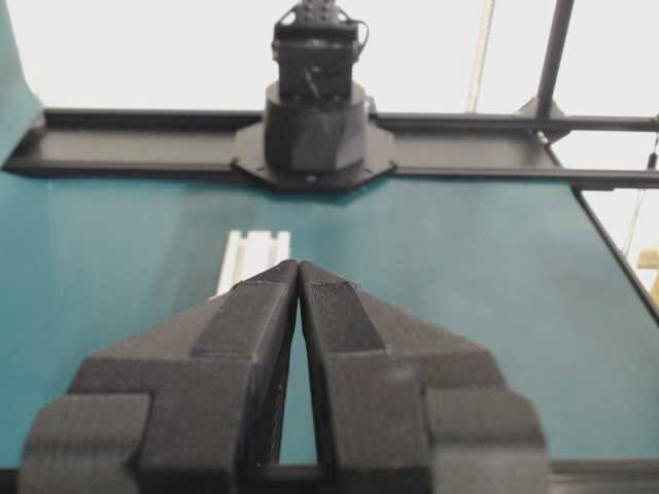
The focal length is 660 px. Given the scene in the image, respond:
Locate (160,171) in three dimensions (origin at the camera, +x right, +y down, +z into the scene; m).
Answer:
(-0.205, -0.092, 0.852)

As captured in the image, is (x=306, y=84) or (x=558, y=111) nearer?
(x=306, y=84)

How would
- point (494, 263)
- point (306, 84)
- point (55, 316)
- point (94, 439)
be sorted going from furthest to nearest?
point (306, 84), point (494, 263), point (55, 316), point (94, 439)

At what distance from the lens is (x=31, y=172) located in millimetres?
848

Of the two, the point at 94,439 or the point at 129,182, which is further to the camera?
the point at 129,182

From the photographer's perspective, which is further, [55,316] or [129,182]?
[129,182]

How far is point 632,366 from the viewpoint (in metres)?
0.56

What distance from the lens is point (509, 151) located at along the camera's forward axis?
3.087ft

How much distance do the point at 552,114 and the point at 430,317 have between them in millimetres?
560

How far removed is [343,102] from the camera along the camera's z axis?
2.676ft

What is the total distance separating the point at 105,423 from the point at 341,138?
76.4cm

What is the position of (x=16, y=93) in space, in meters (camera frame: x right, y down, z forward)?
(-0.431, -0.214, 0.933)

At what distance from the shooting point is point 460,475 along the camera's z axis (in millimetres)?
72

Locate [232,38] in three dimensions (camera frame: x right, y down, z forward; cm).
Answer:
(-15.2, -36.2, 116.3)

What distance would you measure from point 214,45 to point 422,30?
1.245ft

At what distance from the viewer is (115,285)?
64.8 cm

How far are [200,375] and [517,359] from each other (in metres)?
0.52

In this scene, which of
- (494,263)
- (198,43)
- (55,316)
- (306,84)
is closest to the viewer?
(55,316)

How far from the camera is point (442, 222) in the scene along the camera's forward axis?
2.505 feet

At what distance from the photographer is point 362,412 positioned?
0.290 ft

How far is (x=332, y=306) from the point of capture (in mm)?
122

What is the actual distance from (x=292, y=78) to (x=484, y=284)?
34.1 cm

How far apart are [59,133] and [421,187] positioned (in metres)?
0.54
